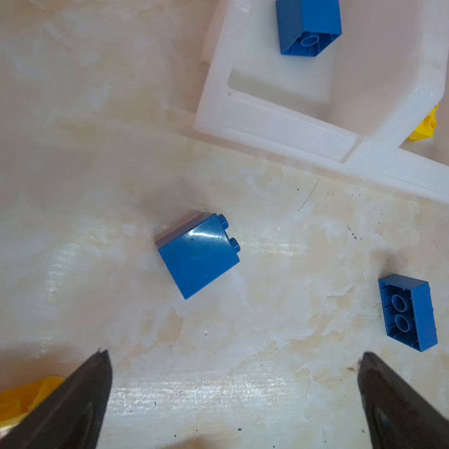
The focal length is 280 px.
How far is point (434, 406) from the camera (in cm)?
26.5
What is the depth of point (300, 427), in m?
0.217
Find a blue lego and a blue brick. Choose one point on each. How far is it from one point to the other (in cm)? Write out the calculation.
Blue lego: at (403, 291), depth ≈ 22.9 cm
Blue brick: at (308, 2), depth ≈ 18.7 cm
Difference in the image plane ≈ 21.2 cm
Depth difference = 22.9 - 18.7 = 4.2 cm
Total distance = sqrt(difference in the image plane^2 + depth difference^2) = sqrt(21.2^2 + 4.2^2) = 21.6 cm
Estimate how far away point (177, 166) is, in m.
0.190
